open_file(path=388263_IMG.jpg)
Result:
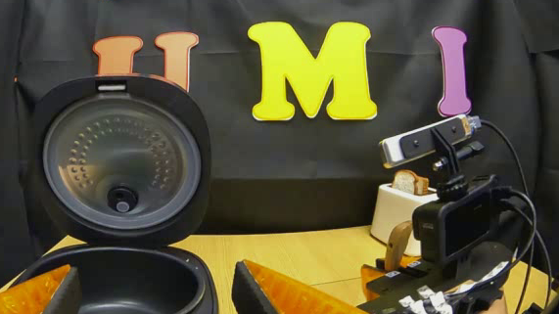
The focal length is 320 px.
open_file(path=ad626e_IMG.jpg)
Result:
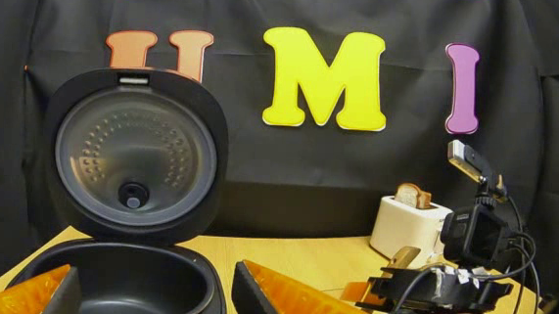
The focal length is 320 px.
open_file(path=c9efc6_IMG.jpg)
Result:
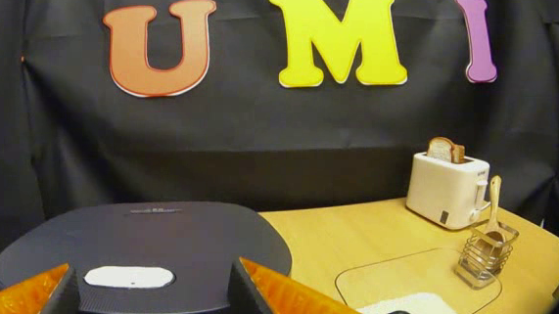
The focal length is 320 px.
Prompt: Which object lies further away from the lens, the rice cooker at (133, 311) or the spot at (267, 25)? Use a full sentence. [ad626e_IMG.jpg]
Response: Comparing the rice cooker at (133, 311) with the spot at (267, 25), the object at greater depth is the spot at (267, 25).

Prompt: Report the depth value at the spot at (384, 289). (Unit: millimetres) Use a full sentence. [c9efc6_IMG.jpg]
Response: Along the camera's viewing axis, the spot at (384, 289) is 426 millimetres out.

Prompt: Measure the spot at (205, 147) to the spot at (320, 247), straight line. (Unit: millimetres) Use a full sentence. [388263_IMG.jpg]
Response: The estimated distance from the spot at (320, 247) to the spot at (205, 147) is 528 millimetres.

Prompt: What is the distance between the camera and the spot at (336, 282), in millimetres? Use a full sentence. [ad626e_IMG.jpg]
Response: The camera sees the spot at (336, 282) at a depth of 596 millimetres.

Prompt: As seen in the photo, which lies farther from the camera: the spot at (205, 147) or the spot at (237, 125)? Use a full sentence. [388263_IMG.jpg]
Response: Out of the spot at (205, 147) and the spot at (237, 125), the one further from the camera is the spot at (237, 125).

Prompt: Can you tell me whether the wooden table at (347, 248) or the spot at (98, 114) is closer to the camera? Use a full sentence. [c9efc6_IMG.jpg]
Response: Between the wooden table at (347, 248) and the spot at (98, 114), the one closer to the camera is the wooden table at (347, 248).

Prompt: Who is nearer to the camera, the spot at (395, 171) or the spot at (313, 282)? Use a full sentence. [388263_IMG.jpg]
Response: In the comparison between the spot at (395, 171) and the spot at (313, 282), the closer to the camera is the spot at (313, 282).

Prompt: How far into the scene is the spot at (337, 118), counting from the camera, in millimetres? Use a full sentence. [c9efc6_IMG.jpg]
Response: The spot at (337, 118) has a depth from the camera of 781 millimetres.

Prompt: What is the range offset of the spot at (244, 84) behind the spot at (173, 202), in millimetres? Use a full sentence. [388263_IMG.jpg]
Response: Relative to the spot at (173, 202), the spot at (244, 84) is further back by 445 millimetres.

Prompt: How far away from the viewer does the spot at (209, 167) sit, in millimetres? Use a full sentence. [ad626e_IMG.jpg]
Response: The distance from the camera to the spot at (209, 167) is 347 millimetres.

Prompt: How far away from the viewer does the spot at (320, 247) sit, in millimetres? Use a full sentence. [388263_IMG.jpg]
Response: The spot at (320, 247) appears at a camera distance of 746 millimetres.

